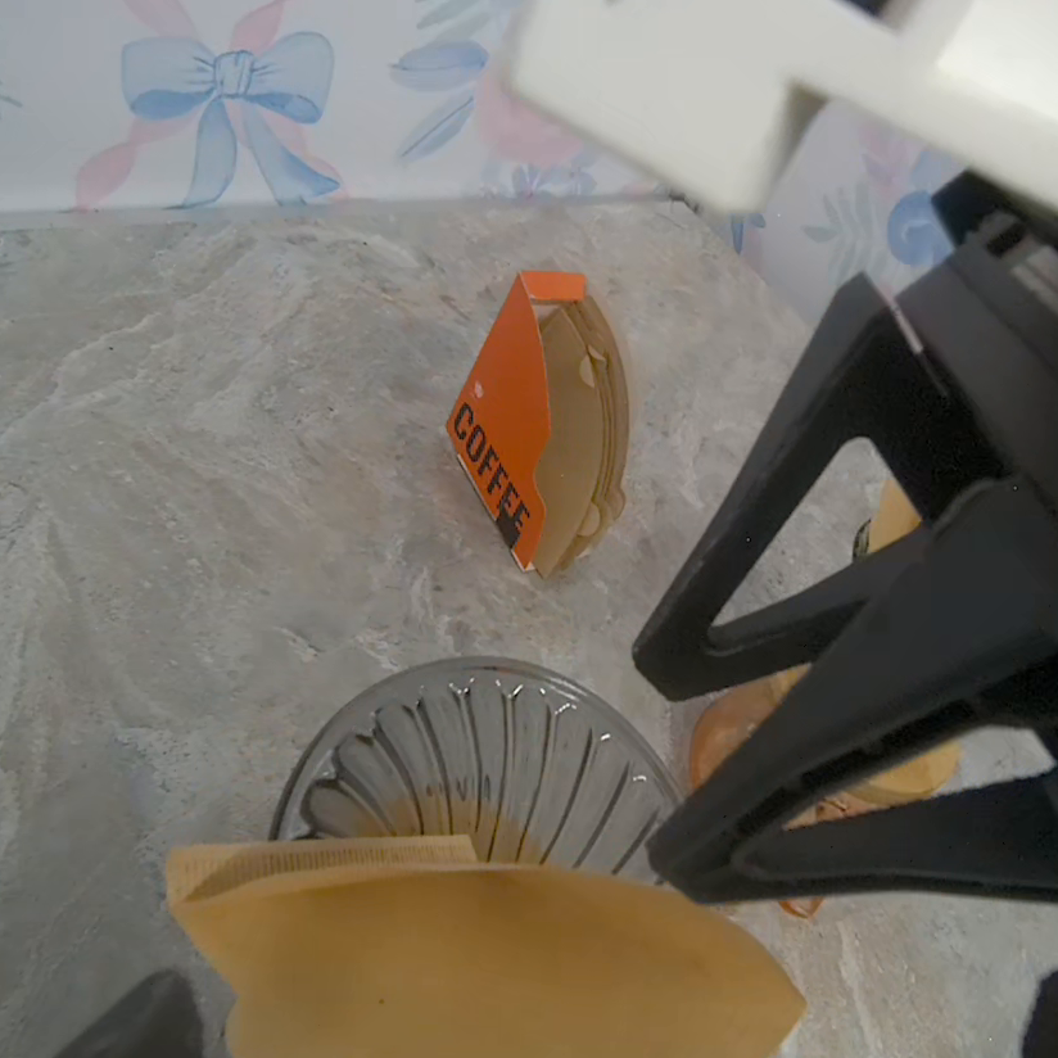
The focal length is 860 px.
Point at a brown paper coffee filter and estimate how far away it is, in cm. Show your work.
Location: (545, 1000)
Endpoints: (205, 953), (785, 1036)
Apparent size = sqrt((785 - 205)^2 + (1036 - 953)^2) = 586 px
Physical size ≈ 11.9 cm
Distance = focal length * physical size / apparent size = 860 * 11.9 / 586 = 17.5 cm
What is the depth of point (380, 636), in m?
0.440
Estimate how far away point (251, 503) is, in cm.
46.2
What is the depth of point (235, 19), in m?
0.569
